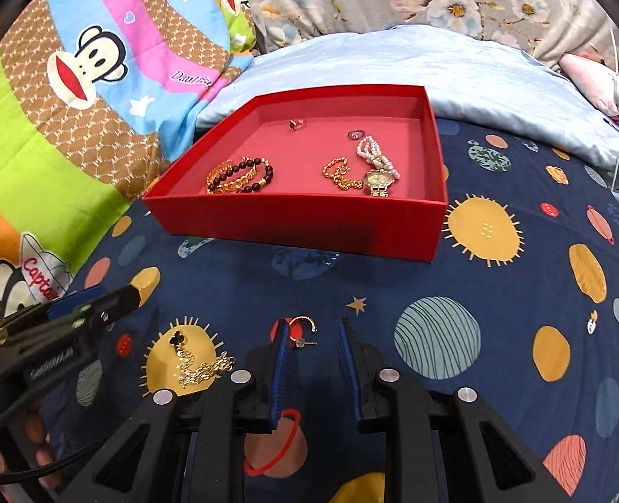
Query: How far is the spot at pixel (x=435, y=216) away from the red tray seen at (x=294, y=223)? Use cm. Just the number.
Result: 8.4
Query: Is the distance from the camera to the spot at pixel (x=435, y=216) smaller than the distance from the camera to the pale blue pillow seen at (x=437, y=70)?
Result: yes
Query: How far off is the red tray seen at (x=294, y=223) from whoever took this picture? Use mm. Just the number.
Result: 161
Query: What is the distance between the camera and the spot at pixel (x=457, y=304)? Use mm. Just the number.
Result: 131
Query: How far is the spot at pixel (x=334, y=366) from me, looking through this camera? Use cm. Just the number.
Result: 12.8
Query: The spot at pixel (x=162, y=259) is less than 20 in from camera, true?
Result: yes
